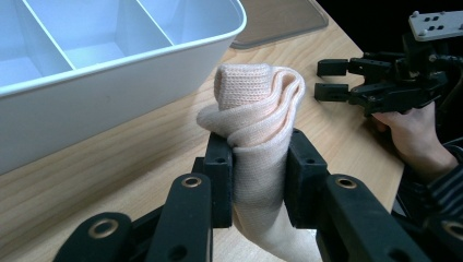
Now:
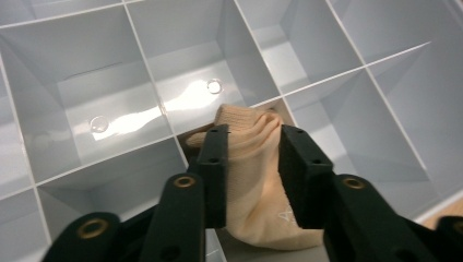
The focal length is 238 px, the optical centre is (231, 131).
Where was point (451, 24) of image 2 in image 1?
out of view
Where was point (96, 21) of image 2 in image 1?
out of view
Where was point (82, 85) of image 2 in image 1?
out of view
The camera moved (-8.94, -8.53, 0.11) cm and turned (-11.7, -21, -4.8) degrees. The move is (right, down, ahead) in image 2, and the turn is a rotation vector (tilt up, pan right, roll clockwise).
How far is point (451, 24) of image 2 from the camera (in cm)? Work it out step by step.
Same point in image 1: out of view, so can't triangulate
Depth by eye ≈ 15.1 cm
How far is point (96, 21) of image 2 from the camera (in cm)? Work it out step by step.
Same point in image 1: out of view, so can't triangulate
Depth by eye ≈ 12.7 cm
